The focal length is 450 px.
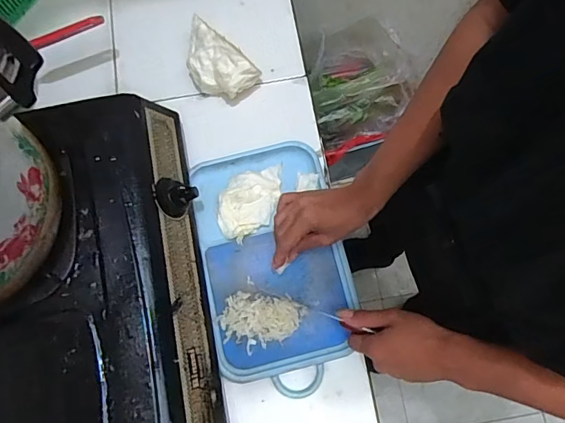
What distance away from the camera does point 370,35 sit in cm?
116.6

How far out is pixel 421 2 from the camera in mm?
1044

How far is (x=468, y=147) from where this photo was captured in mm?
406

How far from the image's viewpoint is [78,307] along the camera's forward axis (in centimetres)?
51.6

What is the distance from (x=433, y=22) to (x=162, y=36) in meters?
0.696

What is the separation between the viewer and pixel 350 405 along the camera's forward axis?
1.933ft

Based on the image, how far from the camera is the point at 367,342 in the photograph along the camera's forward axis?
1.720 ft

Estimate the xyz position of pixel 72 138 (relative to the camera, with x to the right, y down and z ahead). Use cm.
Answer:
(-25.7, -9.0, 55.8)

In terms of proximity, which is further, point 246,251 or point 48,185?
point 246,251

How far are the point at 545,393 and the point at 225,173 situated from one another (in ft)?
1.547

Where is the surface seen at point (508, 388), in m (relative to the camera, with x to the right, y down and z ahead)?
(0.217, 0.170, 0.428)

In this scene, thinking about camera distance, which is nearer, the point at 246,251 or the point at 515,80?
the point at 515,80

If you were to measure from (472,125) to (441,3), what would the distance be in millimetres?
815

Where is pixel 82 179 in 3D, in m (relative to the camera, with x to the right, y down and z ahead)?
(-0.242, -0.039, 0.552)

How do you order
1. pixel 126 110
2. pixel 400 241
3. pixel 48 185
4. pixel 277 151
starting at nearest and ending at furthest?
pixel 48 185, pixel 126 110, pixel 277 151, pixel 400 241

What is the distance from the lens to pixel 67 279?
525 millimetres

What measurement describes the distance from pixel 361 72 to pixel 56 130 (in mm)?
856

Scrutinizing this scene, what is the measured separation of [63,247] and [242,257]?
0.219 m

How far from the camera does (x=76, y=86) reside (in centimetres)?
74.4

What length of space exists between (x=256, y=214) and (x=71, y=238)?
0.237 meters

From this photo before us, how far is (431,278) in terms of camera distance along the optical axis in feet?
4.484

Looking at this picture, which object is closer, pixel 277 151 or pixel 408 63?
pixel 277 151

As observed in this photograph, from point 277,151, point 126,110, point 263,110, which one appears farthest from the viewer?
point 263,110
